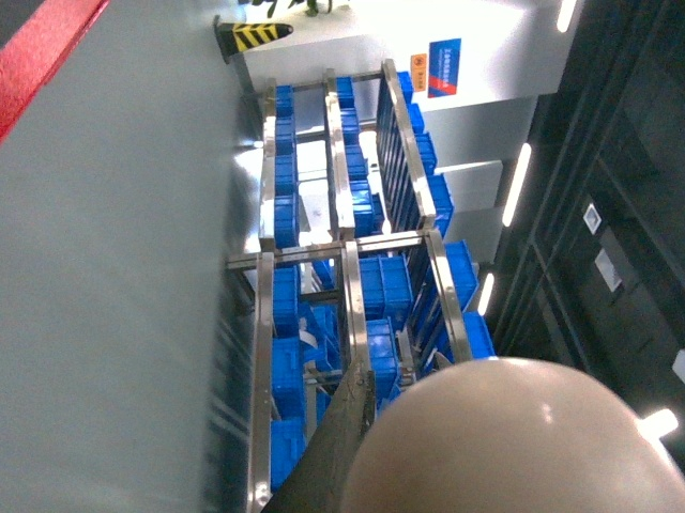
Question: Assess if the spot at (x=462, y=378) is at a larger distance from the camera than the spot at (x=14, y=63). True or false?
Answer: false

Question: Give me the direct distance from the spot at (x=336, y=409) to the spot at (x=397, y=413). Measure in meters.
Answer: about 0.014 metres

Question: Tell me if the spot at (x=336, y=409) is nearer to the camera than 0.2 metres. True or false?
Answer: true

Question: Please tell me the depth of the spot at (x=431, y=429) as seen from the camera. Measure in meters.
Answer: about 0.084 metres

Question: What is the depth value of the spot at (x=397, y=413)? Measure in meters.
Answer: about 0.092 metres

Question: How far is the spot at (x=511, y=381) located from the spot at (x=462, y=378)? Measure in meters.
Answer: about 0.010 metres

